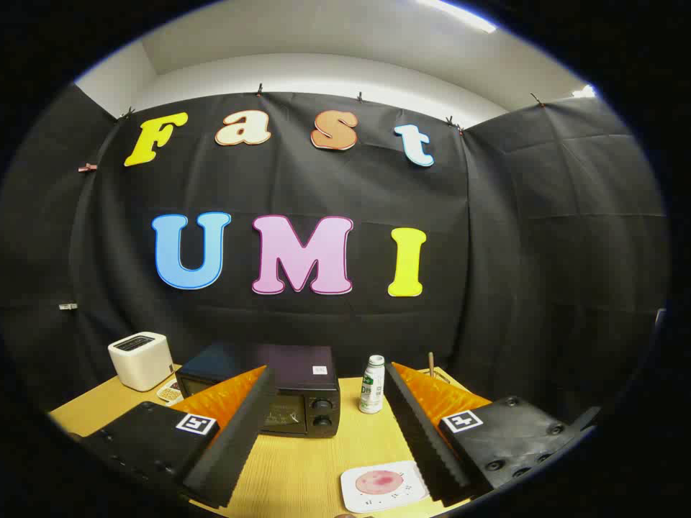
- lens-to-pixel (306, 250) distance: 843 millimetres.
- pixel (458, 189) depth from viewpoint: 1065 millimetres.
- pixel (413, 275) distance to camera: 950 millimetres.
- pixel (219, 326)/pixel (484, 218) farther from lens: Pixel (484, 218).
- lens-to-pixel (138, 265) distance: 658 millimetres.
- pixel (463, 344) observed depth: 983 millimetres.
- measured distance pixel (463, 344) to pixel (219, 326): 1091 millimetres.
